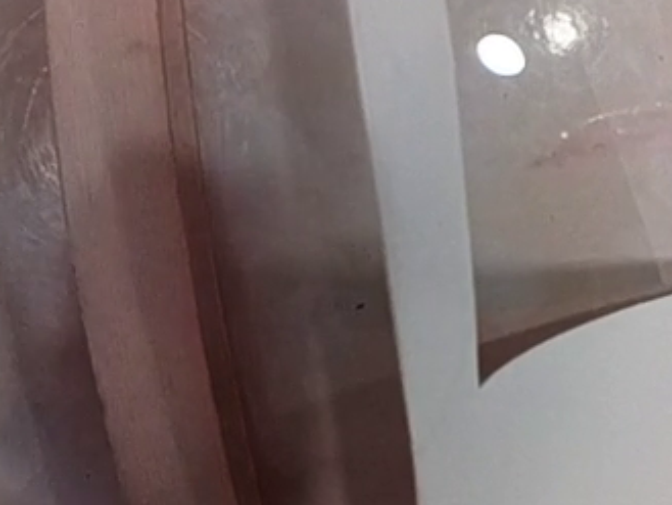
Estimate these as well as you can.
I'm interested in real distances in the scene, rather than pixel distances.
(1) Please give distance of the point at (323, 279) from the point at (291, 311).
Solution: Approx. 8 millimeters.
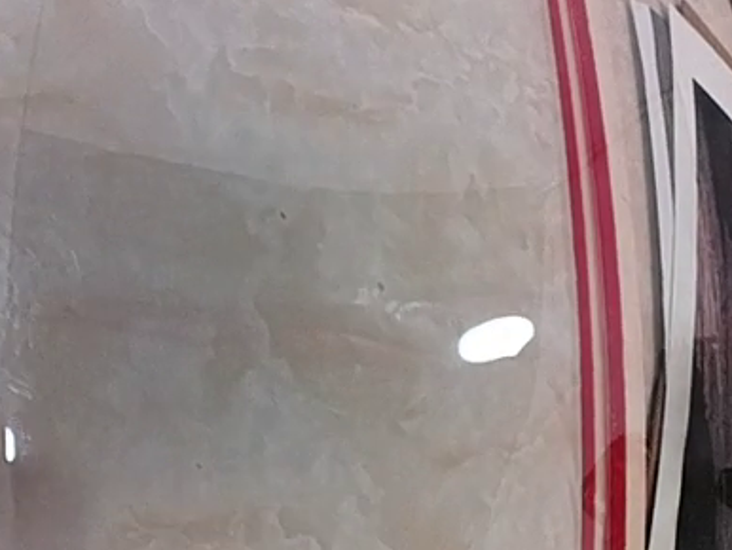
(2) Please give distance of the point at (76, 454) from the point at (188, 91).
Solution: Approx. 115 millimeters.
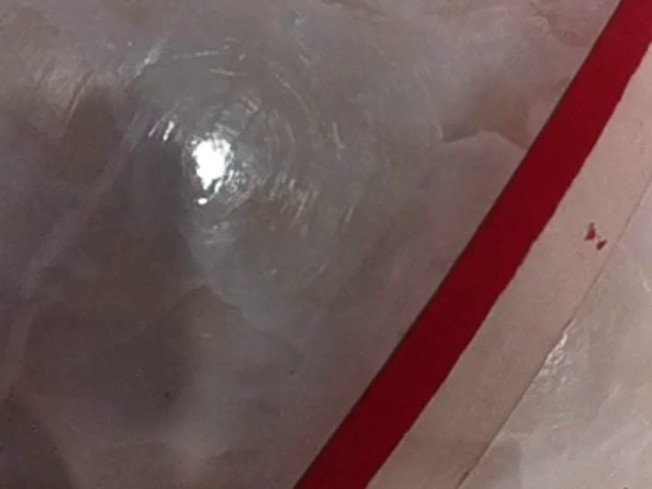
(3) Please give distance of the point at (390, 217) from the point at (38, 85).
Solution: Approx. 66 millimeters.
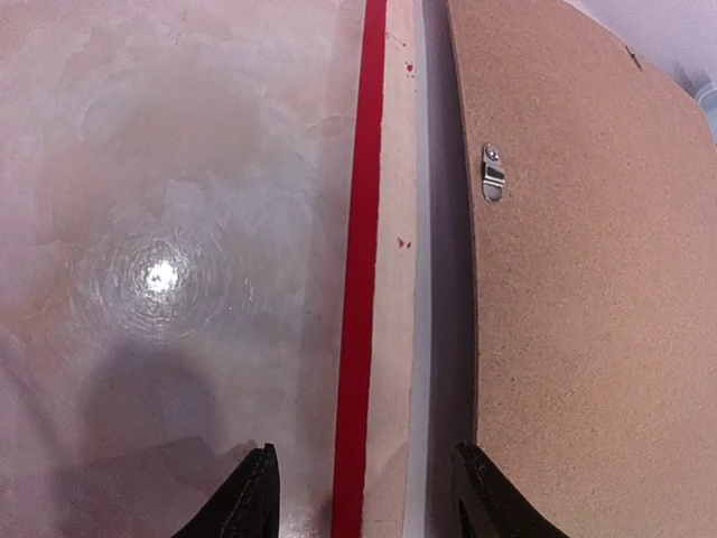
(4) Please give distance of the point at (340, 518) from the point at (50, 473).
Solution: Approx. 93 millimeters.
